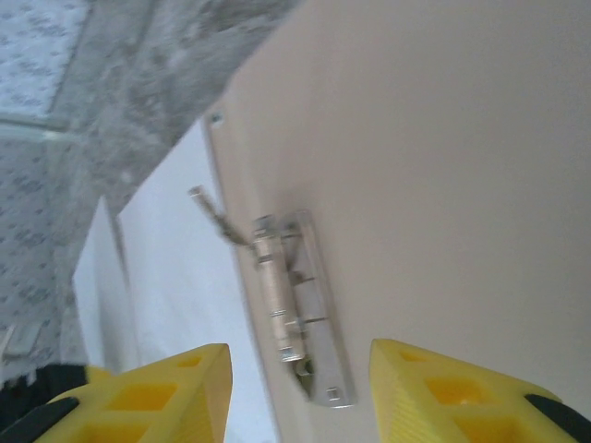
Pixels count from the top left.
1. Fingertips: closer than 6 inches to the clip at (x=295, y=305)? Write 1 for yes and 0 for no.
1
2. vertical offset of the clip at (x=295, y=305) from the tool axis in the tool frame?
down by 2.2 inches
